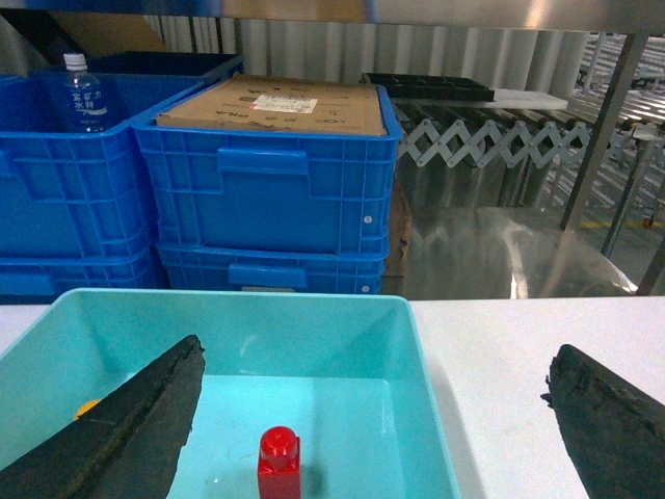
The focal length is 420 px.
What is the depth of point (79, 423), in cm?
7.1
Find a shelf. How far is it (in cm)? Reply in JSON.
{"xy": [603, 124], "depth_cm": 116.1}
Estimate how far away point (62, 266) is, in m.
0.52
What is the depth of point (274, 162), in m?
0.48
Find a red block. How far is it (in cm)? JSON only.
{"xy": [280, 465], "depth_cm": 29.3}
